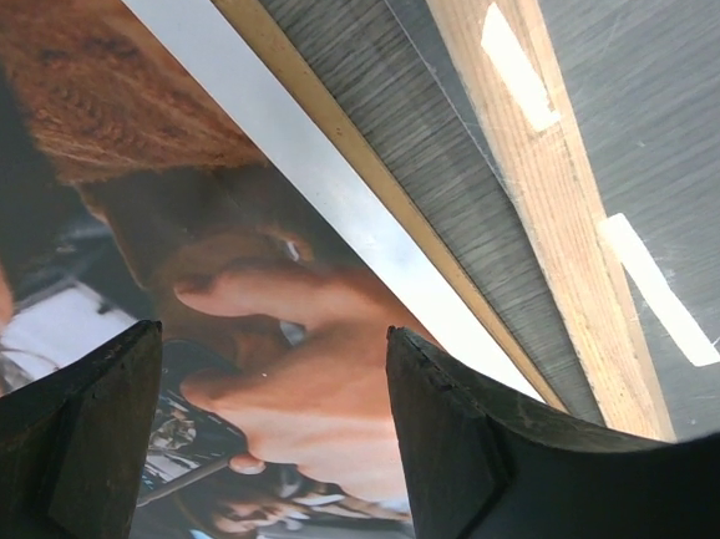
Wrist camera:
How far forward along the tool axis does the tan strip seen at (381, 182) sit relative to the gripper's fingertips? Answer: 1.2 in ahead.
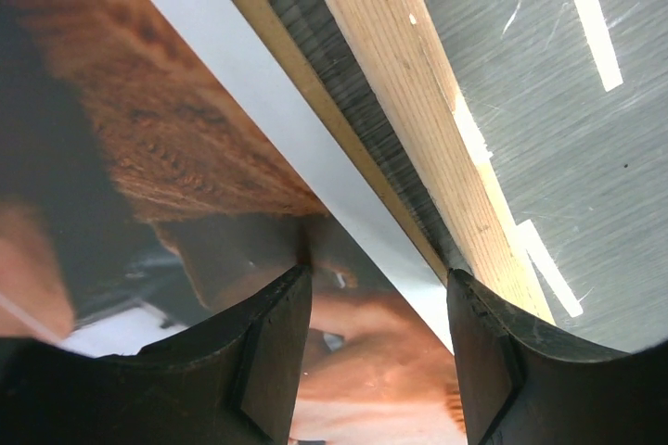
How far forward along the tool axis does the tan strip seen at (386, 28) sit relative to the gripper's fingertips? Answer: 1.0 in ahead.
